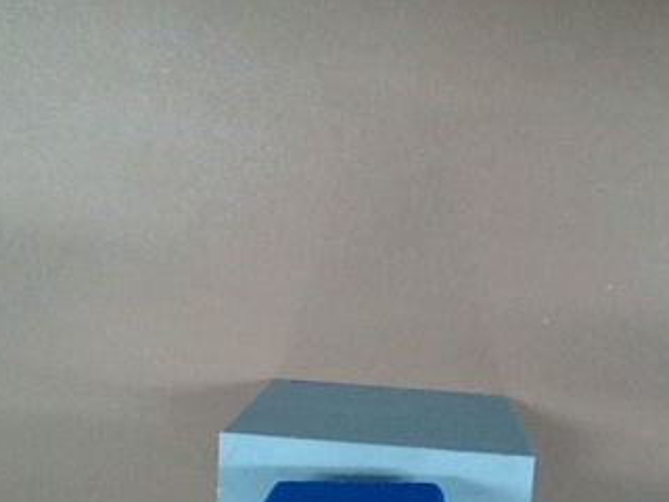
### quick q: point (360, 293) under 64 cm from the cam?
yes

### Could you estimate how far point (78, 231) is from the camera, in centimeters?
30.9 cm

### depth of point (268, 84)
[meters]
0.300 m

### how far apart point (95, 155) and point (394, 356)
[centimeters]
13.2 cm

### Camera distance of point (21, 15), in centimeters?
30.8 cm

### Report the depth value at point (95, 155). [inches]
12.1 in

